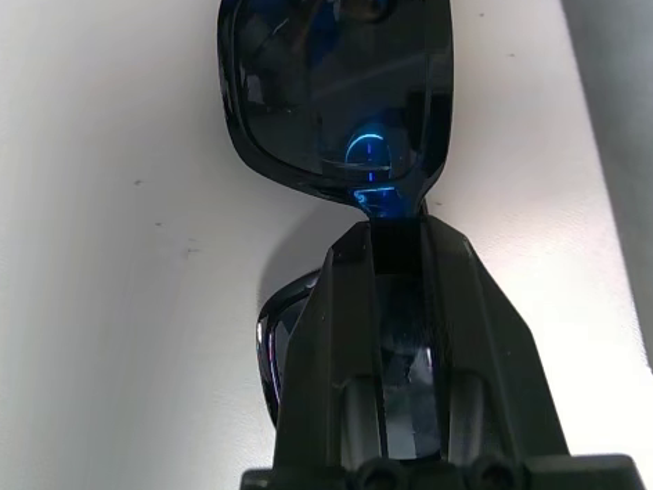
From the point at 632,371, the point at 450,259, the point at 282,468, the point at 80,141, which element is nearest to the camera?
the point at 282,468

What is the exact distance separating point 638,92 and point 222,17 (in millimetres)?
101

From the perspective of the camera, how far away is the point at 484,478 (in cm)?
6.2

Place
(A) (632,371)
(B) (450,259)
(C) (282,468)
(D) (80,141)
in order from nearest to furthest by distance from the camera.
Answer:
1. (C) (282,468)
2. (B) (450,259)
3. (D) (80,141)
4. (A) (632,371)

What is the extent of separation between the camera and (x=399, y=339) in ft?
0.406

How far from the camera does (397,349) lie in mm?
124

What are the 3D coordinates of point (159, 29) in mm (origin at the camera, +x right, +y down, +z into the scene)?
(-42, -54, 136)

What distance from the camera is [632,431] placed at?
167mm

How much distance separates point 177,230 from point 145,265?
1.2 centimetres

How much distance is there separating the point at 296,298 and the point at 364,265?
4.1 centimetres

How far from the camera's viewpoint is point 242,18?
11.8 cm

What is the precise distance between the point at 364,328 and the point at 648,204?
3.66 inches

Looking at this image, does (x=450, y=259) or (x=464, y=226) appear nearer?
(x=450, y=259)

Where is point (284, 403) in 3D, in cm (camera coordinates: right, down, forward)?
(-0.6, 2.3, 8.2)

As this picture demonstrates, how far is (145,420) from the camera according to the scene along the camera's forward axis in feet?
0.501

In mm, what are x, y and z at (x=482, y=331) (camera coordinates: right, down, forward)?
(25, 14, 88)

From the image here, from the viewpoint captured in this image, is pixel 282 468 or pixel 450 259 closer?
pixel 282 468

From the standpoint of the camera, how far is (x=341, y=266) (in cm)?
10.8

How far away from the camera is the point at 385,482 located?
63 mm

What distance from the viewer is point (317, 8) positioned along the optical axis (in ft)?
0.376

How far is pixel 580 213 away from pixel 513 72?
4.5 centimetres

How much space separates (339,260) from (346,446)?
4.1 cm

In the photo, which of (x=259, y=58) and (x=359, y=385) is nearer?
(x=359, y=385)
